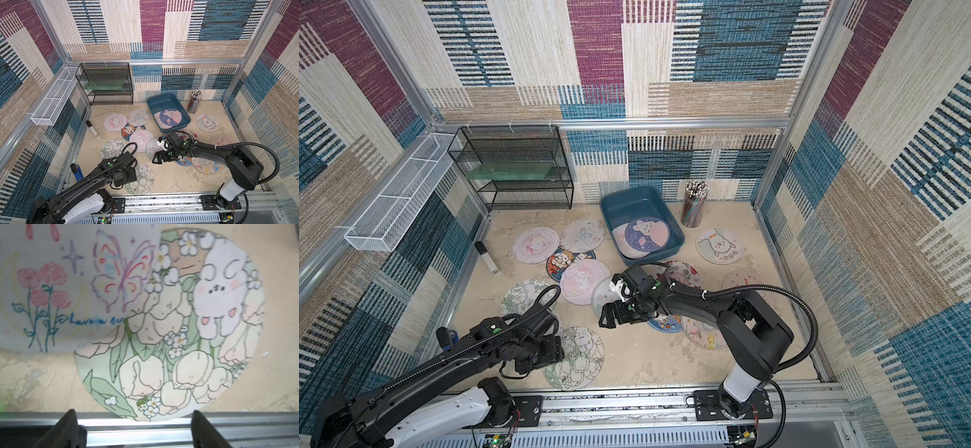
In the wrist camera image, the vertical offset of the sketched butterfly coaster near (18, 266) from the gripper's pointing line is 7.7 cm up.
Seen from the hand camera, aiming at the tulip-and-rabbit coaster near (176, 339) calls for a shift up.
The arm's lateral step to align the jaws with the sketched butterfly coaster near (18, 266) is 7.9 cm to the left.
Relative to the gripper, the tulip-and-rabbit coaster near (176, 339) is on the right.
Counting only the direction the gripper points, the sketched butterfly coaster near (18, 266) is ahead of the jaw tips by 4.6 cm.
